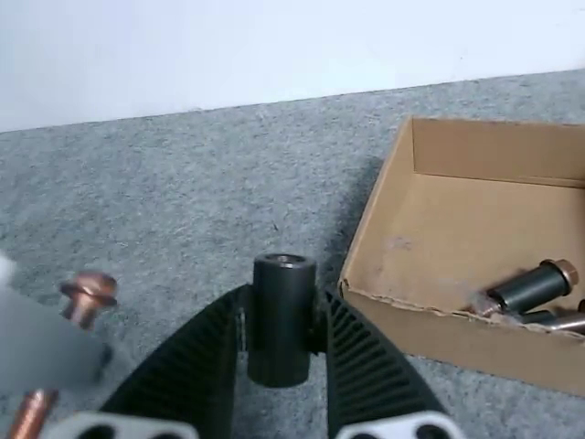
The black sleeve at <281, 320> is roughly 0.8 in across.
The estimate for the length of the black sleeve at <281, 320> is 1.5 in.
